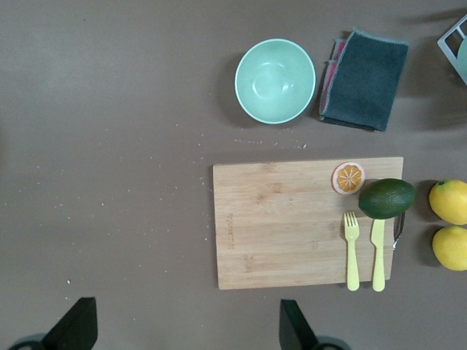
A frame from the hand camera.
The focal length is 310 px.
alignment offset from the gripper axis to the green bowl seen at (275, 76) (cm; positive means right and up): (12, 21)
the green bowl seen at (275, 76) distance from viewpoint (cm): 50
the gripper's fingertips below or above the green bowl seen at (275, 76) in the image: below
